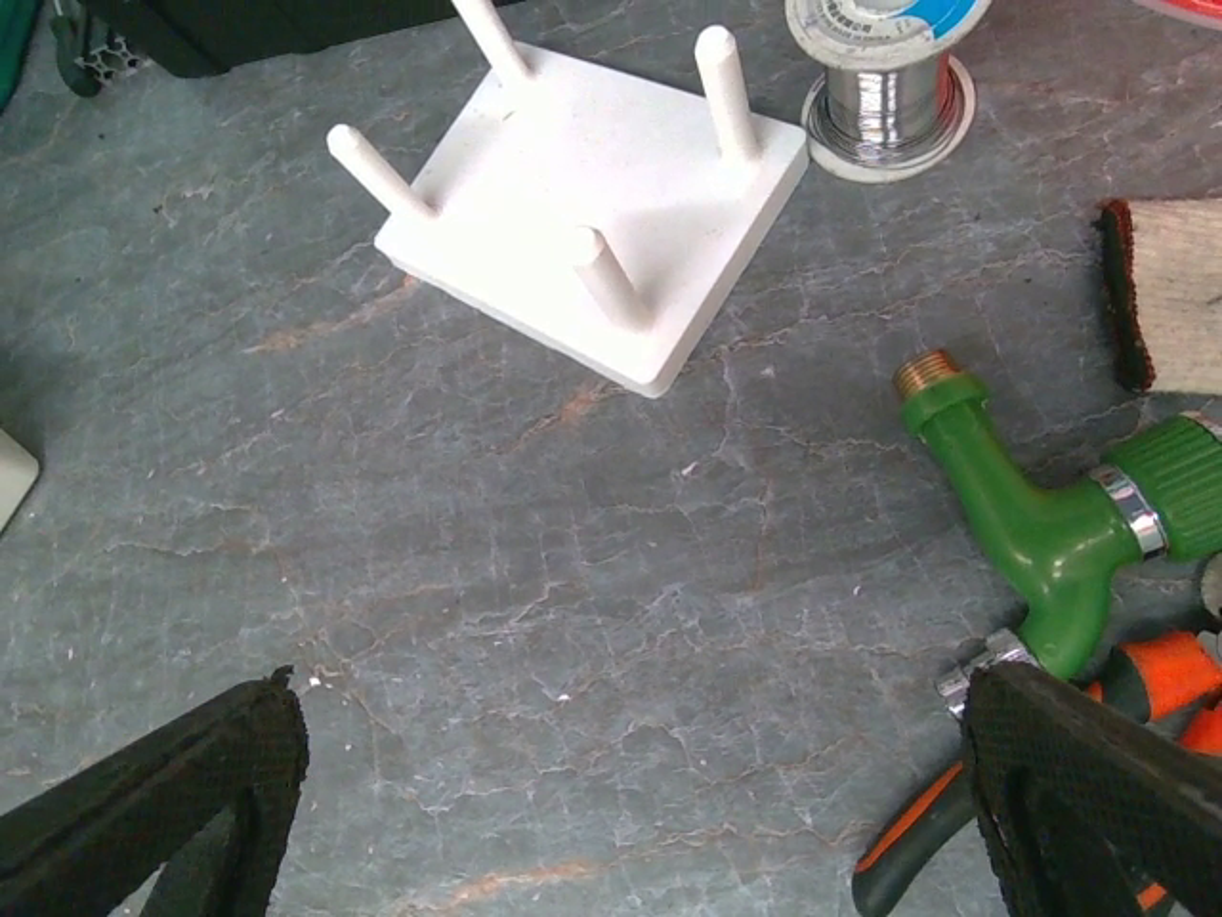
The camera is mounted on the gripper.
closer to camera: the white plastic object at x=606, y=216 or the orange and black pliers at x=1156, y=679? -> the orange and black pliers
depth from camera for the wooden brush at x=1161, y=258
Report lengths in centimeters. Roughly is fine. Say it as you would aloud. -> twenty-three centimetres
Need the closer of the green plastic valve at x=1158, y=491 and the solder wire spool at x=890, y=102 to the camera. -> the green plastic valve
